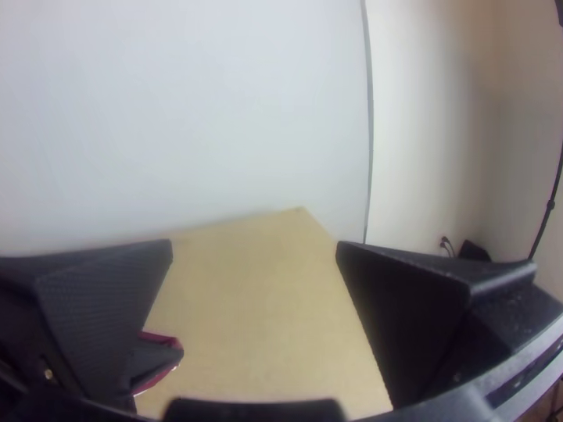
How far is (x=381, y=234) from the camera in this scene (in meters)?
1.025

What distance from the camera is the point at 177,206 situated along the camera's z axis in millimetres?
685

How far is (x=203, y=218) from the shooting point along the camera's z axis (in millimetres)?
727

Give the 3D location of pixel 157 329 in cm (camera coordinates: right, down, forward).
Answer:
(-18.6, 19.1, 35.9)

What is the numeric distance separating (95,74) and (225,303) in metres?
0.583

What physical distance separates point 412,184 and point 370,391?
873mm

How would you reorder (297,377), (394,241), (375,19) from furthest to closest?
(394,241) > (375,19) > (297,377)

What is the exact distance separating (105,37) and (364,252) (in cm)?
68.8

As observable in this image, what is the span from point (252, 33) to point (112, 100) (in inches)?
15.12

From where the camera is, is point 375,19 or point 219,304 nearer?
point 219,304

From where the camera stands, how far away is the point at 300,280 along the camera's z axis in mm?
450

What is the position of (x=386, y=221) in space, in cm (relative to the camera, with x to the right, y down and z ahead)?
(41.3, 4.9, 100.1)

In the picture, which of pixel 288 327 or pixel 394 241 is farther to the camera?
pixel 394 241

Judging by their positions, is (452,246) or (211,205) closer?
(211,205)

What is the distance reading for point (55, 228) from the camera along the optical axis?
0.576 m

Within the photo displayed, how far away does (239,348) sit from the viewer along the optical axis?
335 mm

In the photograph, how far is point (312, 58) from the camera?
0.630 meters

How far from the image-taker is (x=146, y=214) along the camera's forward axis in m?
0.662

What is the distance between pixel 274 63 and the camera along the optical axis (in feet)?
1.985

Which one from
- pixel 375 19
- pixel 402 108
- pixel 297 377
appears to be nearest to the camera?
pixel 297 377

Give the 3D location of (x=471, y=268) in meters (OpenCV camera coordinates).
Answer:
(0.049, 0.016, 0.056)

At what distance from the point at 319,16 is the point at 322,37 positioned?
0.198 ft

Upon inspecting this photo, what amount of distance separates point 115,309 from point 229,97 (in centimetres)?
62.8
